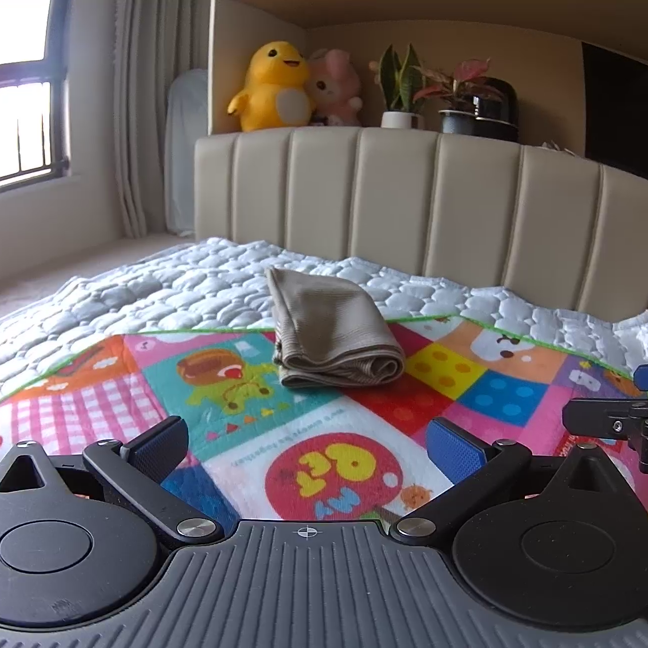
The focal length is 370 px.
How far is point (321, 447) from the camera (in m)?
0.371
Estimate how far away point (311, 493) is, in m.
0.319
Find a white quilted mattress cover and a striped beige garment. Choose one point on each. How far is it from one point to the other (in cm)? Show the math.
White quilted mattress cover: at (206, 284), depth ≈ 76.3 cm
Striped beige garment: at (336, 338), depth ≈ 47.6 cm
Offset in the image plane ≈ 27.0 cm
Depth offset = 76.3 - 47.6 = 28.7 cm
Total distance = √(offset in the image plane² + depth offset²) = √(27.0² + 28.7²) = 39.4 cm
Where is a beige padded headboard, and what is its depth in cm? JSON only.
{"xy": [566, 230], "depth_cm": 62.8}
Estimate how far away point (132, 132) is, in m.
1.499
